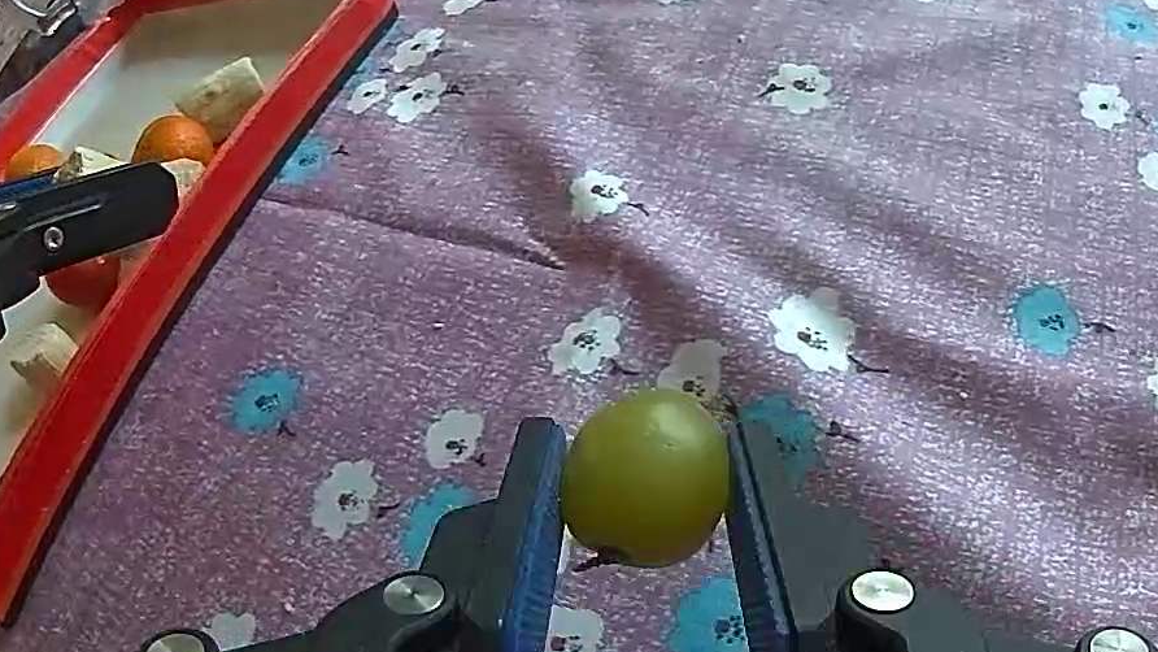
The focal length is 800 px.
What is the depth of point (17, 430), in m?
0.22
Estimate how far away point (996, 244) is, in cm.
19.7
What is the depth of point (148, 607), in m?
0.17
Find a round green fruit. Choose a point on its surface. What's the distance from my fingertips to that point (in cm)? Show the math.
Where the fingertips would meet: at (642, 455), depth ≈ 12.9 cm
Round green fruit: at (645, 495), depth ≈ 10.8 cm
Forward = object depth − fingertip depth = 10.8 − 12.9 = -2.1 cm
Right of the fingertips ≈ 0.0 cm
Down from the fingertips ≈ 0.0 cm
Distance = √(forward² + right² + down²) = √((-2.1)² + 0.0² + 0.0²) = 2.1 cm
